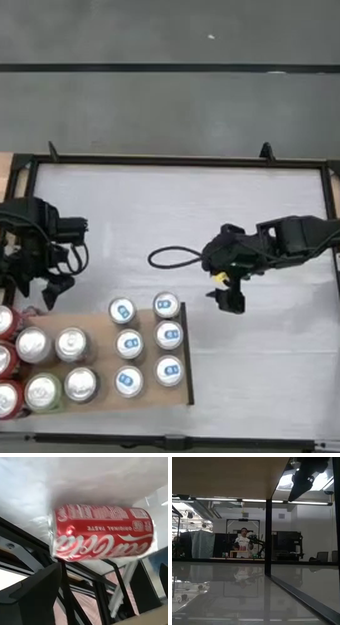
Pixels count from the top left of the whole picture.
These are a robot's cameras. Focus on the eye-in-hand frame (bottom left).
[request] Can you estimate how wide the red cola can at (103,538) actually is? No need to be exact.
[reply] 6 cm
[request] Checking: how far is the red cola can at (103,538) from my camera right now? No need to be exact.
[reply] 16 cm.
